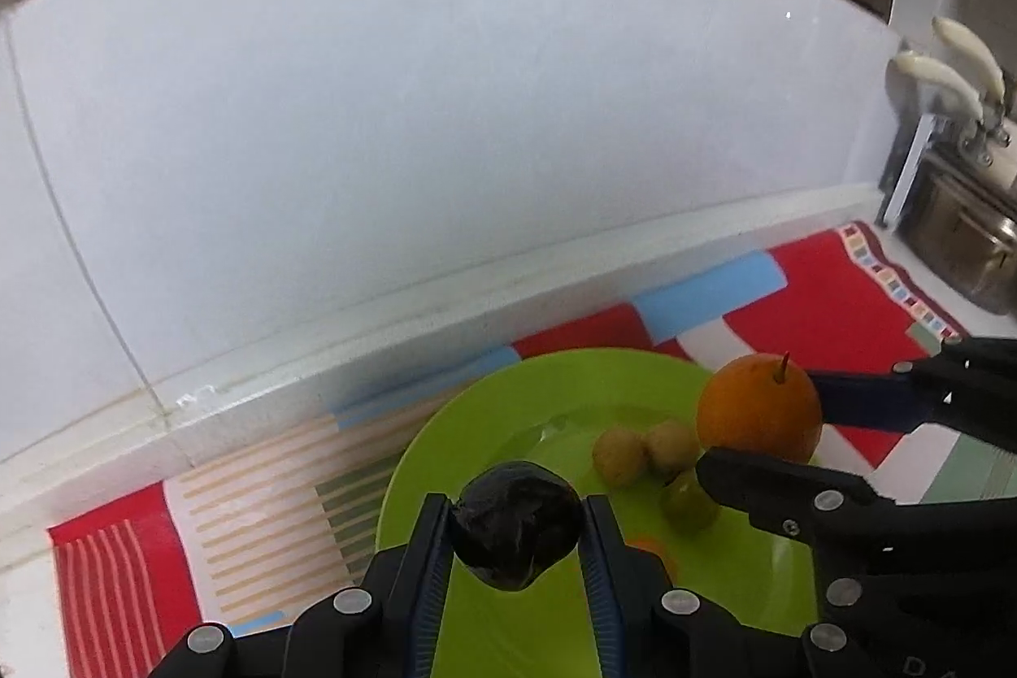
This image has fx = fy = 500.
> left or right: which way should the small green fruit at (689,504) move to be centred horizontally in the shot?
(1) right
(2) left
(2)
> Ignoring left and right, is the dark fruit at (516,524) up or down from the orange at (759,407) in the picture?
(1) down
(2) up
(1)
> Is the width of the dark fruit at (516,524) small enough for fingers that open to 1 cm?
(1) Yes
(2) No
(2)
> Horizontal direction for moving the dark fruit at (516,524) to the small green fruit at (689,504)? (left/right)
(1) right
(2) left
(1)
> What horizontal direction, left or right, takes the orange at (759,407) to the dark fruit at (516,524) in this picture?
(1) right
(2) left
(2)
